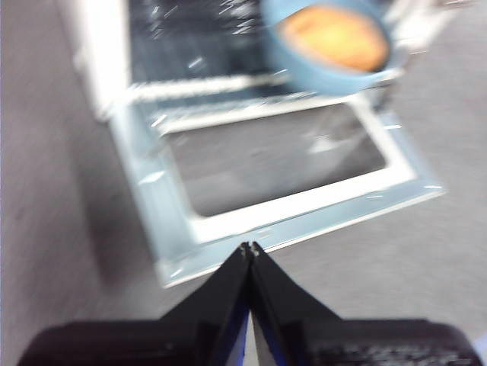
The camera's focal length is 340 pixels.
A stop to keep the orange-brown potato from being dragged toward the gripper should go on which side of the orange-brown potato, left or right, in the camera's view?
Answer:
left
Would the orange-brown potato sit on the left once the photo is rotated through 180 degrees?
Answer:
yes
